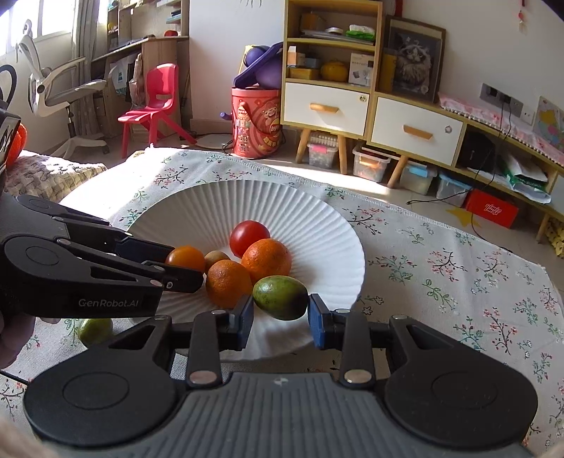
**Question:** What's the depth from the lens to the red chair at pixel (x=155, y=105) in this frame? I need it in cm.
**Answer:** Roughly 125.5 centimetres from the viewpoint.

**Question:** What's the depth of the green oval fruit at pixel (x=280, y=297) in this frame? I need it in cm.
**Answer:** Roughly 13.4 centimetres from the viewpoint.

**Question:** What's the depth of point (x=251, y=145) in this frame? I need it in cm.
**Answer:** Roughly 122.4 centimetres from the viewpoint.

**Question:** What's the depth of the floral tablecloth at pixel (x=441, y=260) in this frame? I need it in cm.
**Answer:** Roughly 27.1 centimetres from the viewpoint.

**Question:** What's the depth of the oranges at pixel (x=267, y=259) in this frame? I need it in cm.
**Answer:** Roughly 20.1 centimetres from the viewpoint.

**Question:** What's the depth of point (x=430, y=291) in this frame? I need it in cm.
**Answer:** Roughly 23.3 centimetres from the viewpoint.

